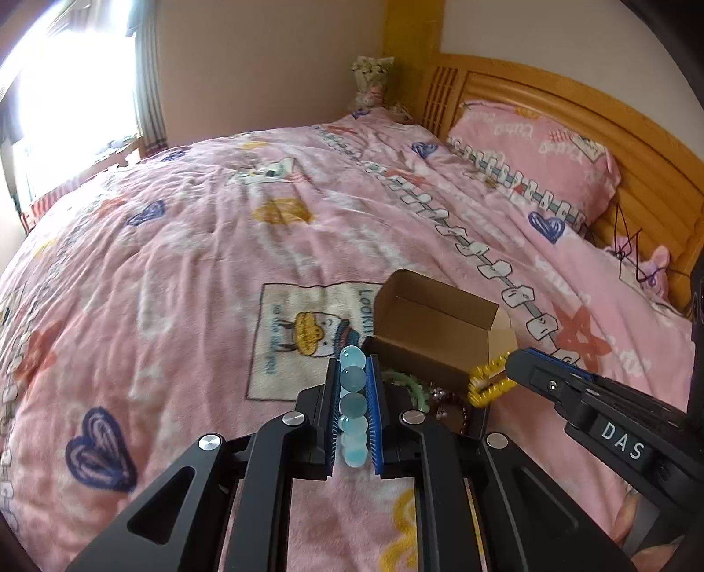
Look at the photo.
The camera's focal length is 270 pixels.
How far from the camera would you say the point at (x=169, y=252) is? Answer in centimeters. 41.0 cm
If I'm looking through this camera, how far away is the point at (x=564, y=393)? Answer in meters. 0.088 m
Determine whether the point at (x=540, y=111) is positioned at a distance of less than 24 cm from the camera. No
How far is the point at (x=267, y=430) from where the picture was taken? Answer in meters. 0.073 m
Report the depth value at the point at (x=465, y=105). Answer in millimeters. 842 mm
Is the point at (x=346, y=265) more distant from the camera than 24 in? No
